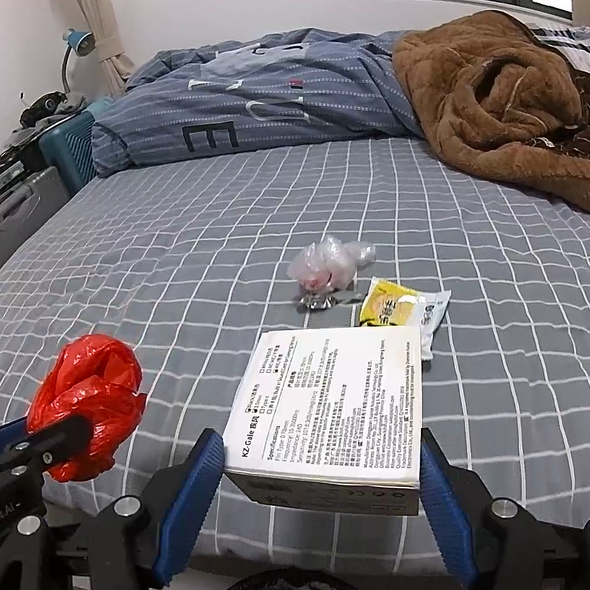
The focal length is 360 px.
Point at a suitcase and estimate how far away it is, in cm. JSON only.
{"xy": [45, 194], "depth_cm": 80.5}
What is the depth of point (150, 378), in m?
0.34
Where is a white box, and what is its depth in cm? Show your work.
Pixel: (325, 418)
Endpoints: (231, 413), (421, 421)
Apparent span = sqrt((421 - 231)^2 + (421 - 413)^2) = 190 px
Physical span: about 6.8 cm
Distance from the camera = focal length * physical span / apparent span = 360 * 6.8 / 190 = 12.9 cm
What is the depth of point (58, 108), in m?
0.81
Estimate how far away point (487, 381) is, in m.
0.29
